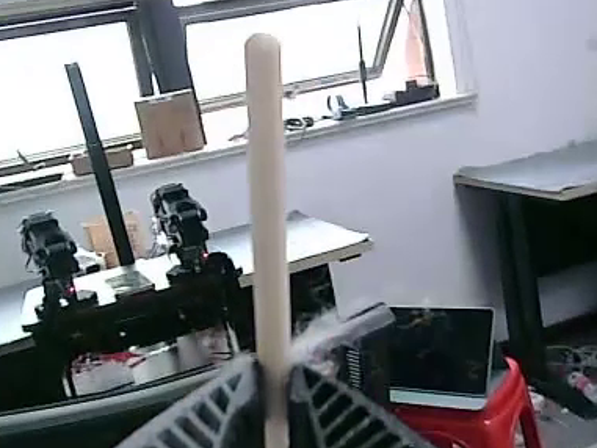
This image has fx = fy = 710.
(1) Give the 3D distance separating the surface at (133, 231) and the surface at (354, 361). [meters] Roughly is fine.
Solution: about 1.2 m
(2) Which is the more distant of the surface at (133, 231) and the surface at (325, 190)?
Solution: the surface at (325, 190)
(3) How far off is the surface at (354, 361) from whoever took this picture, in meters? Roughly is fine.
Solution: about 0.7 m
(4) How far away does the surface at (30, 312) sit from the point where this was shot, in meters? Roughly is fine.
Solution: about 1.3 m
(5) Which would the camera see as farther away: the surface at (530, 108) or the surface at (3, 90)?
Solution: the surface at (530, 108)
